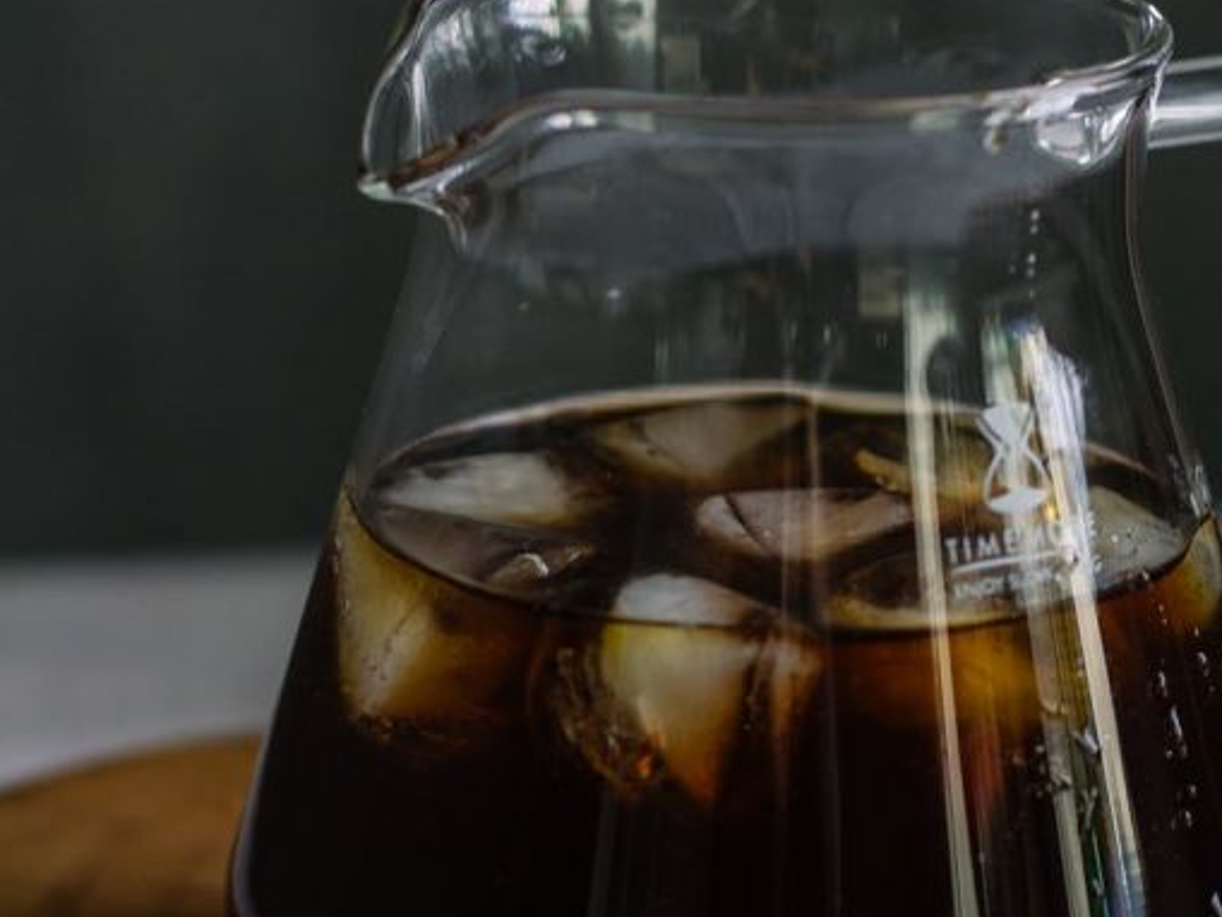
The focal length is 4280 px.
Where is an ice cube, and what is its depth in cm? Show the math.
Position in the image: (683, 685)
Edges: (562, 730), (805, 637)
Size in pixels = sqrt((805 - 562)^2 + (730 - 637)^2) = 260 px
Actual size ≈ 2.5 cm
Distance from the camera = focal length * actual size / size in pixels = 4280 * 2.5 / 260 = 41.2 cm
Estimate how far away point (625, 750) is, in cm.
41.0
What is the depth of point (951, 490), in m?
0.417
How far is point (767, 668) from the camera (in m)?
0.409
